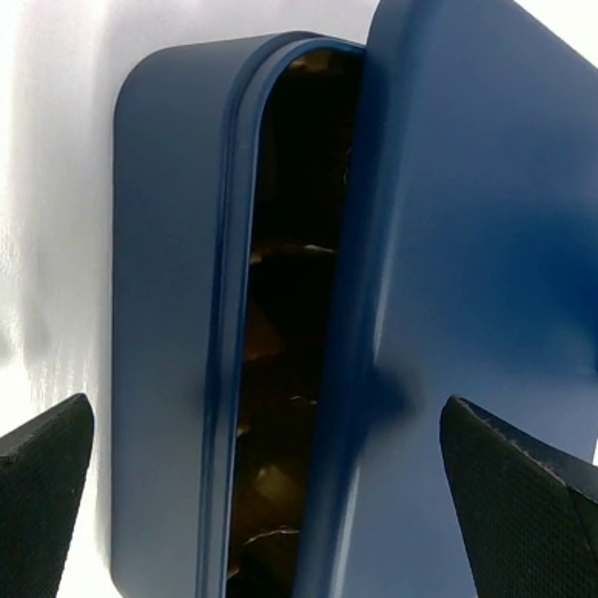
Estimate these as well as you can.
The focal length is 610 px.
To open up space between the gripper and the blue tin @ (162, 350), which way should the gripper move sideways?
=> right
Would advancing the gripper 0.59 in along its pointing direction leave the fingertips short of the point level with the lid @ (478, 318)?
=> yep
To get to the blue tin @ (162, 350), must the lid @ (478, 318) move right or left in the picture?
=> left
